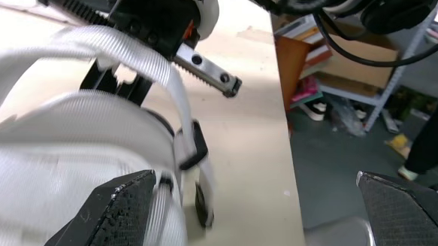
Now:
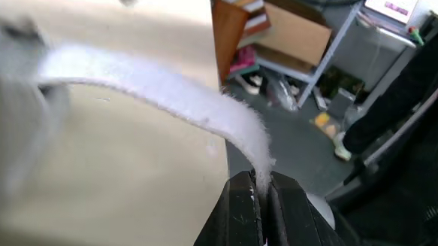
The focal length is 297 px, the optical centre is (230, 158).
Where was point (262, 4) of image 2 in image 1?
[322, 36]
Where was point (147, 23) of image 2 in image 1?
hidden
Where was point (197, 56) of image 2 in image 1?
[270, 111]
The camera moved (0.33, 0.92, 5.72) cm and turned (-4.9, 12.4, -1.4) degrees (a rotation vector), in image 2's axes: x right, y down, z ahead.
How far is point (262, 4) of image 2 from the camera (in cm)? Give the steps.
In image 1: (322, 36)
Lens distortion: small
Without the rotation = (322, 36) rotated by (4.9, -12.4, 1.4) degrees = (260, 13)
Shift in y = 13 − 4 = 9 px, too small to triangulate
Depth by eye ≈ 122.1 cm
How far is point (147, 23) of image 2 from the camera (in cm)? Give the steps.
In image 1: hidden, so can't triangulate
Depth by eye ≈ 23.2 cm
